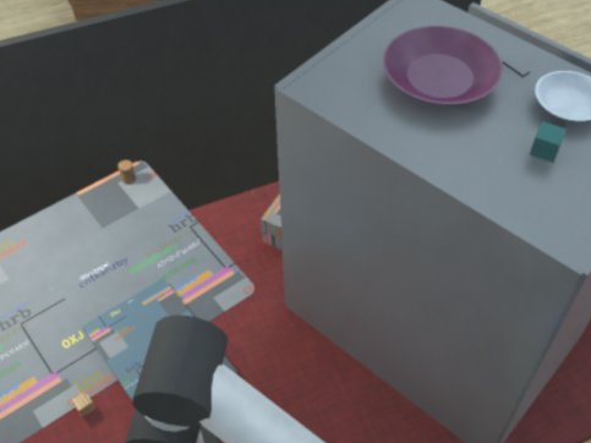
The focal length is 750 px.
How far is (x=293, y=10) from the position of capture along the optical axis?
1.654m

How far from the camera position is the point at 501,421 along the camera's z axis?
1.082m

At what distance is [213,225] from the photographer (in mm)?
1490

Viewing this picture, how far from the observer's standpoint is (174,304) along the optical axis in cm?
136.2

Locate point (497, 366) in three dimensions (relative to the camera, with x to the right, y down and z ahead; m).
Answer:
(0.272, 0.196, 0.997)

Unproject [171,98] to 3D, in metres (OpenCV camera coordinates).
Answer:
(-0.281, -0.280, 1.704)

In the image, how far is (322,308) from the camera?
1270 millimetres

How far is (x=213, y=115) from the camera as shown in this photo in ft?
5.886

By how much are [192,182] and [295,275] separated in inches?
29.65

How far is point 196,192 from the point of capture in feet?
6.477

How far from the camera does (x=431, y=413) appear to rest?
122.6 centimetres

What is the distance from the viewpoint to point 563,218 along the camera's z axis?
820mm

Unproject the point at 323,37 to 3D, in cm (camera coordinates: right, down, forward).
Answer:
(6.6, -43.3, 174.8)

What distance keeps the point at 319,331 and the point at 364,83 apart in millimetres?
531
